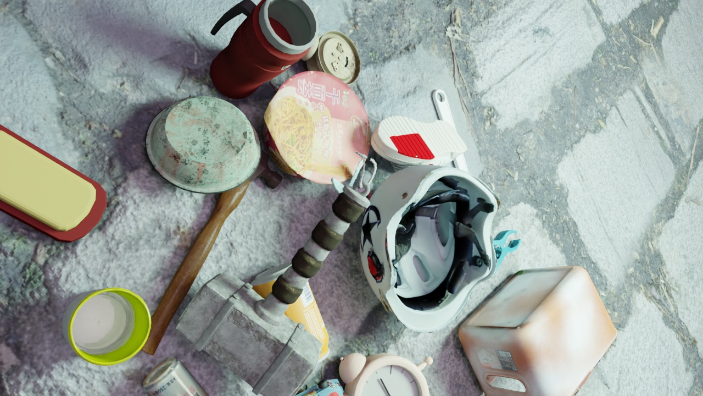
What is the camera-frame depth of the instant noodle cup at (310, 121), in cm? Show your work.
Edge pixels: (317, 70), (317, 183)
Physical size across the view ≈ 17.9 cm
Size in the image = 183 − 70 = 113 px
Focal length ≈ 500 px
Depth = focal length × physical size ÷ size in the image = 500 × 17.9 ÷ 113 = 79.2 cm
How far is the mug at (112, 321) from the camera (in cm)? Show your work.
Edge pixels: (61, 325), (151, 325)
Physical size across the view ≈ 10.4 cm
Size in the image = 151 − 61 = 90 px
Depth = focal length × physical size ÷ size in the image = 500 × 10.4 ÷ 90 = 57.8 cm
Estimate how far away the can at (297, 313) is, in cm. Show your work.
Edge pixels: (256, 275), (328, 355)
Physical size across the view ≈ 15.7 cm
Size in the image = √((328 − 256)² + (355 − 275)²) = 108 px
Depth = focal length × physical size ÷ size in the image = 500 × 15.7 ÷ 108 = 72.7 cm
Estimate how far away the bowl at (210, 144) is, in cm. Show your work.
Edge pixels: (145, 145), (260, 145)
Physical size across the view ≈ 15.8 cm
Size in the image = 260 − 145 = 115 px
Depth = focal length × physical size ÷ size in the image = 500 × 15.8 ÷ 115 = 68.7 cm
